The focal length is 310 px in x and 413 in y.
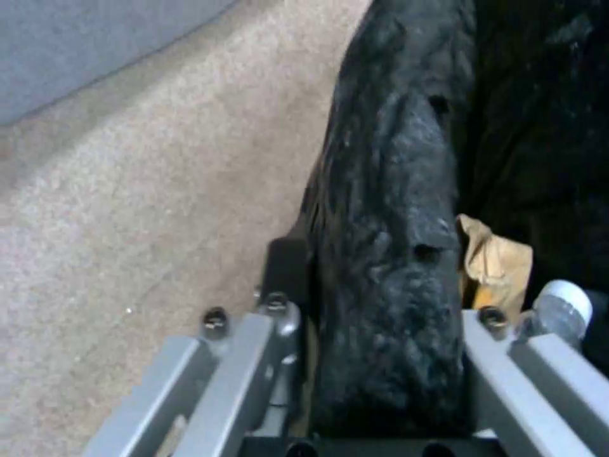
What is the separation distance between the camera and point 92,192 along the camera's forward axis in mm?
315

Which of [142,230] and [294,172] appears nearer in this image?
[142,230]

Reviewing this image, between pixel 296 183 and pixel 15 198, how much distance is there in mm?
279

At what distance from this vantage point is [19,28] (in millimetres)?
253

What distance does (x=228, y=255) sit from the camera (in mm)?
328

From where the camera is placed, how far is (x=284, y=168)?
14.16 inches

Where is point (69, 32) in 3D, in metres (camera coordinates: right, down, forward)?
(-0.215, -0.136, 0.279)

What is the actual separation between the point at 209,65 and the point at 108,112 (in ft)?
0.383

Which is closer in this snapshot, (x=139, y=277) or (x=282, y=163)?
(x=139, y=277)

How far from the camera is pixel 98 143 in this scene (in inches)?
12.78

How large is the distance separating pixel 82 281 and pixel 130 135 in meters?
0.123

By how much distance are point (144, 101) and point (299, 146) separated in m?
0.176

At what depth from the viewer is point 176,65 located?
14.10 inches

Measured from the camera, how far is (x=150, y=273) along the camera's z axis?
309 mm

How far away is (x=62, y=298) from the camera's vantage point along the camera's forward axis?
0.290 m

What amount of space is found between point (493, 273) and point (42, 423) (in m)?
0.385

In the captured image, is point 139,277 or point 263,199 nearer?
point 139,277

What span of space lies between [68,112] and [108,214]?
0.096 meters

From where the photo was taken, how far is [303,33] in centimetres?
40.2

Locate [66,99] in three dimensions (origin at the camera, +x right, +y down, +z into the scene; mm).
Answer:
(-255, -105, 325)

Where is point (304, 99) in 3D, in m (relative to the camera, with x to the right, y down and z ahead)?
(-0.002, -0.123, 0.383)
